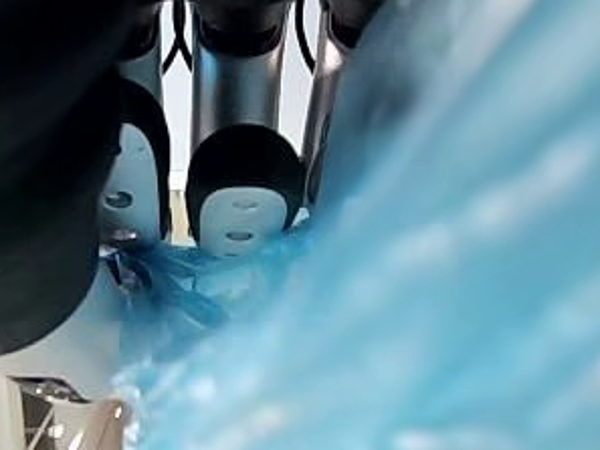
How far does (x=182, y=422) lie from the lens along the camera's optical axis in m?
0.116

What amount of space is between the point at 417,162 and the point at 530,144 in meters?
0.014

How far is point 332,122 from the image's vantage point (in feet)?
0.334

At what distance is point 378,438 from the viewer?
0.106 m

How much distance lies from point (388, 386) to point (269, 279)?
2.7 centimetres

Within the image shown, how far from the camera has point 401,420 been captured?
0.105 metres

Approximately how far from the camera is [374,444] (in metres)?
0.107

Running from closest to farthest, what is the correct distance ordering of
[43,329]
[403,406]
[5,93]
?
[5,93] < [43,329] < [403,406]

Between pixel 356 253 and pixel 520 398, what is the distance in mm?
31

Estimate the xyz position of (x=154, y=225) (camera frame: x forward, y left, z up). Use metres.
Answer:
(0.117, 0.028, 0.000)

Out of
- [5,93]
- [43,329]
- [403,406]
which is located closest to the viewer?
[5,93]

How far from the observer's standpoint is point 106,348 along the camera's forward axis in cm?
11.4

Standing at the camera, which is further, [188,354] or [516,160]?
[188,354]

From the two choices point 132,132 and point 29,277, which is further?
point 132,132

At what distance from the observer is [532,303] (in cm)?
9.7

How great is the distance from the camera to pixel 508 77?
0.084 meters

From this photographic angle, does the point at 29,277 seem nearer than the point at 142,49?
Yes

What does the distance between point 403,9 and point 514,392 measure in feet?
0.191

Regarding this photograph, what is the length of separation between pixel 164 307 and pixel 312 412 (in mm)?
34

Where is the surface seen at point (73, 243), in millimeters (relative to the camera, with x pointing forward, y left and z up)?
(72, 28, -2)

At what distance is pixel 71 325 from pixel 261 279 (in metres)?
0.036

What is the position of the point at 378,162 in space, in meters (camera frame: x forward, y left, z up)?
(0.097, -0.011, 0.009)

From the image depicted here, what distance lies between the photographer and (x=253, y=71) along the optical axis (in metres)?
0.114
